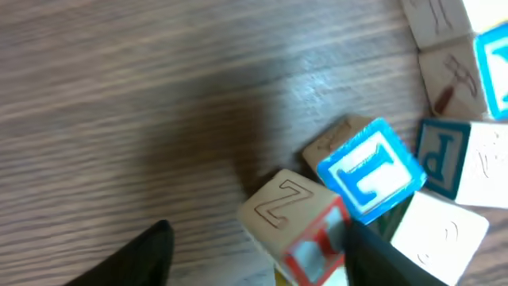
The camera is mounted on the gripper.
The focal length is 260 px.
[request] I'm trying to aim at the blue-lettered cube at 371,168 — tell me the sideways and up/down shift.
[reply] 1.7 inches right / 1.0 inches up
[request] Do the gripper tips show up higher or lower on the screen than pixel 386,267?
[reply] higher
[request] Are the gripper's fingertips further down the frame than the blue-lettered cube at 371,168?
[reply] yes
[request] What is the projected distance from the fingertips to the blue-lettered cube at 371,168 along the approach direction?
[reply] 0.3 inches
